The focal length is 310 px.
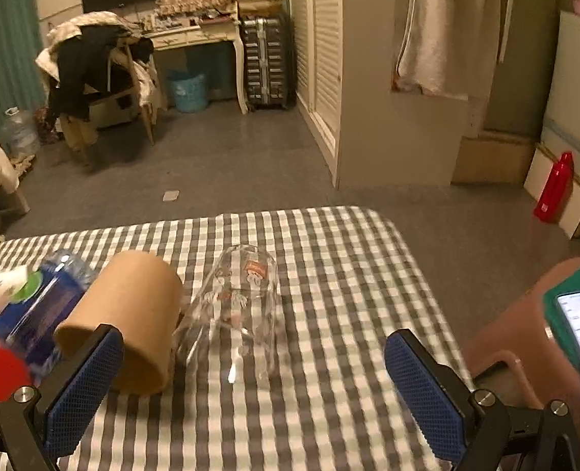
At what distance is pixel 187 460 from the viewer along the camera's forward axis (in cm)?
16.8

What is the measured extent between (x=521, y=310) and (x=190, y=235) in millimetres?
478

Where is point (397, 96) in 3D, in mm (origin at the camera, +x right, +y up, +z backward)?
(440, 549, -1113)

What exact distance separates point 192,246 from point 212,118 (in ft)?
6.77

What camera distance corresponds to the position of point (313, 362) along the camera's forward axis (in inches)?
9.31

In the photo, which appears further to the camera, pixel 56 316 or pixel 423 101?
pixel 423 101

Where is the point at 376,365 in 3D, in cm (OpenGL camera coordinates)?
(7.2, -10.4, -23.3)

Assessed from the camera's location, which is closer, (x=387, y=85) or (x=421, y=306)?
(x=421, y=306)

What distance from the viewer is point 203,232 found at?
355 millimetres

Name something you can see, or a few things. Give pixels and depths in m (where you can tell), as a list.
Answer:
- brown paper cup (126, 321): 0.173 m
- clear glass cup (235, 313)
- pink stool (526, 344)

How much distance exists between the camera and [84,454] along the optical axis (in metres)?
0.15

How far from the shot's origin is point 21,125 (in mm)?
1740

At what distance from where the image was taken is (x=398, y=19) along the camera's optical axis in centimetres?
91.1

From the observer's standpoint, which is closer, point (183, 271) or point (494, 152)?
point (183, 271)

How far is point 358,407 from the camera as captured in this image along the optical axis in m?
0.20

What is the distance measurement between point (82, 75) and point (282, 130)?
1.24 m

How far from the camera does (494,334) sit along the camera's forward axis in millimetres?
411

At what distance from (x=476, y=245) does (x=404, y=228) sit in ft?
1.05
